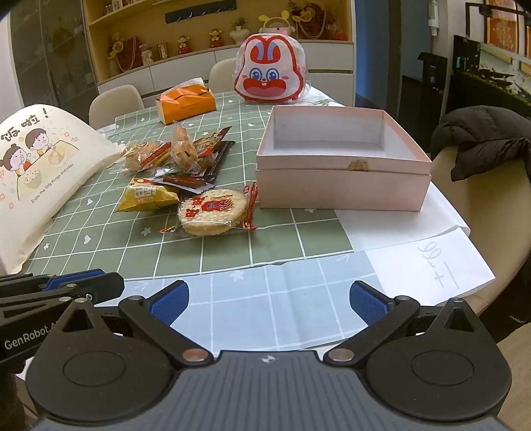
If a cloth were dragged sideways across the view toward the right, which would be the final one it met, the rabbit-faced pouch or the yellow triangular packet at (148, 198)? The rabbit-faced pouch.
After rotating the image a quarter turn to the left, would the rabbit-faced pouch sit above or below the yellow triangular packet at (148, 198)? Above.
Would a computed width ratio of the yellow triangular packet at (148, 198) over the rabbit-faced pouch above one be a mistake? Yes.
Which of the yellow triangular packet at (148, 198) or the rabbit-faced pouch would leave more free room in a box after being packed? The yellow triangular packet.
